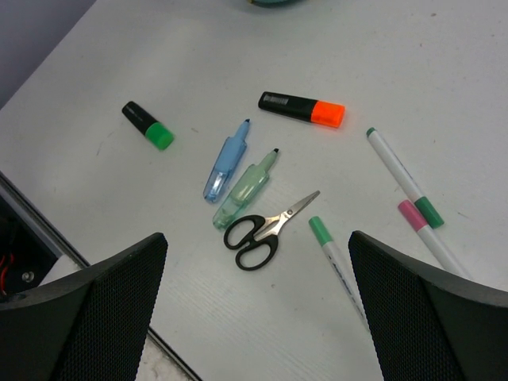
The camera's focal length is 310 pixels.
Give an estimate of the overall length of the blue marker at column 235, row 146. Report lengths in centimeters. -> 11.3 cm.
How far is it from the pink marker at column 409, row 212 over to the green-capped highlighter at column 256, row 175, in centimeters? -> 16.3 cm.
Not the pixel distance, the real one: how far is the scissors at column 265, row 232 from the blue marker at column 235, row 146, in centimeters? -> 10.9 cm.
